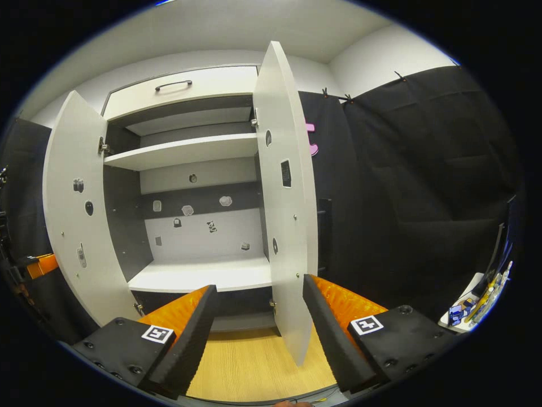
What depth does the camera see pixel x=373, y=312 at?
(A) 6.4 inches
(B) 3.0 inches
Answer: (B) 3.0 inches
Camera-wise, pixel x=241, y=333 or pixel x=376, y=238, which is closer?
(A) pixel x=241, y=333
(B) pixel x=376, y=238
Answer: (A) pixel x=241, y=333
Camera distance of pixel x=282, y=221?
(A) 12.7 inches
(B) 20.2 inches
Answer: (A) 12.7 inches
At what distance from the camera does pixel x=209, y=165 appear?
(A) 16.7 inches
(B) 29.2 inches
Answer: (B) 29.2 inches
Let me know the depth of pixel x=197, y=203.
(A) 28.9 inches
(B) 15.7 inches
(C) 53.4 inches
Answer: (A) 28.9 inches
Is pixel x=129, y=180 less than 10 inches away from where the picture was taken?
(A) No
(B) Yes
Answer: (A) No
